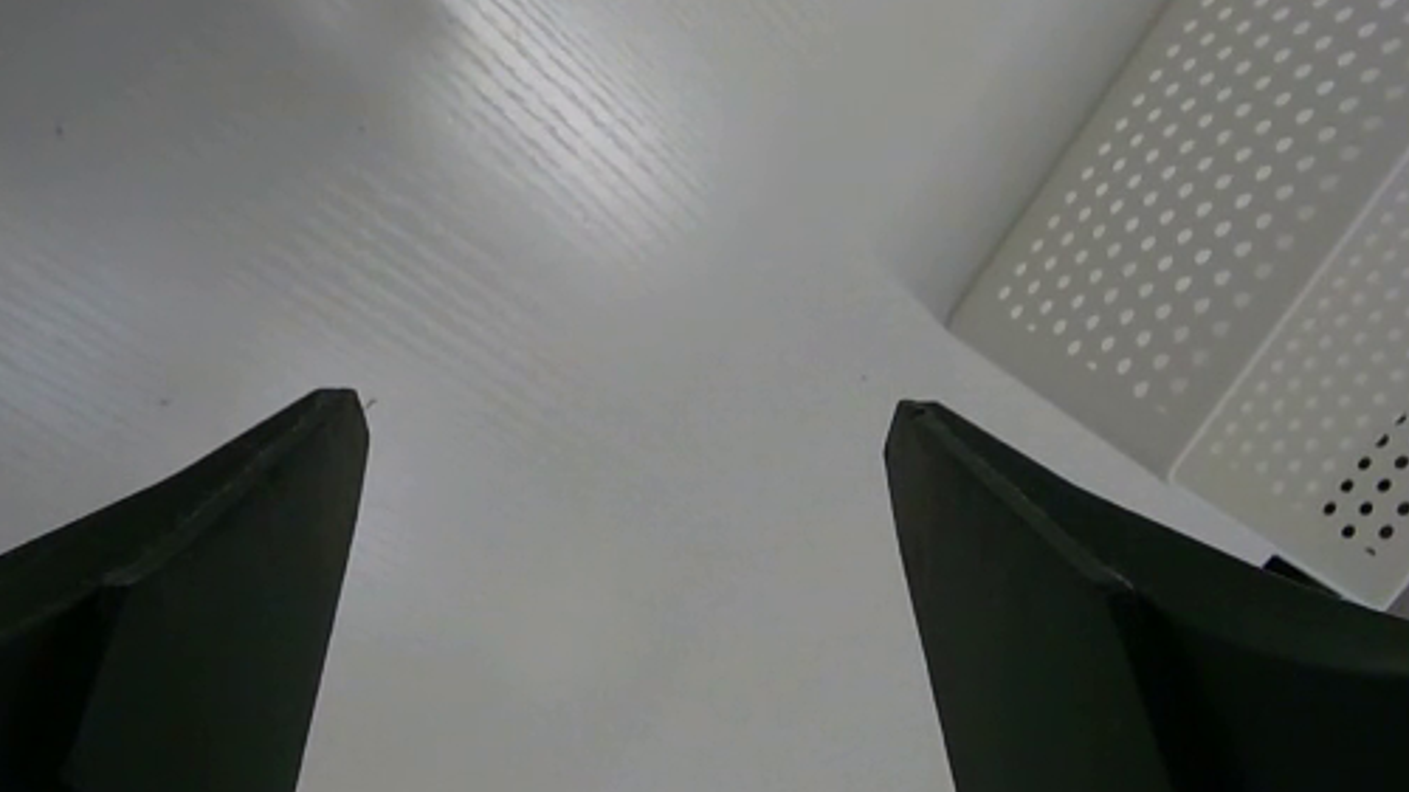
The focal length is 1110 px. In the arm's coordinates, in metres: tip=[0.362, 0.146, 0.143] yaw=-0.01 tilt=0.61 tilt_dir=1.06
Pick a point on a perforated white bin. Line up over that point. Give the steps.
Perforated white bin: pixel (1258, 277)
Going straight down, the gripper lands at: (426, 160)
Gap right in the picture: about 0.200 m
Gap up in the picture: about -0.027 m
Picture right, in the arm's axes = (cos(yaw), sin(yaw)) = (cos(-0.01), sin(-0.01)) = (1.000, -0.010)
Picture up, in the arm's axes = (-sin(yaw), cos(yaw)) = (0.010, 1.000)
Move = gap right * picture right + gap up * picture up = 0.200 * (1.000, -0.010) + (-0.027) * (0.010, 1.000) = (0.200, -0.029) m
Goal = tip + move = (0.362, 0.146) + (0.200, -0.029) = (0.562, 0.117) m
Distance to move = sqrt(0.200^2 + (-0.029)^2) = 0.202 m
Lined up to begin with (within 0.02 m)? 0.202 >= 0.02, so no
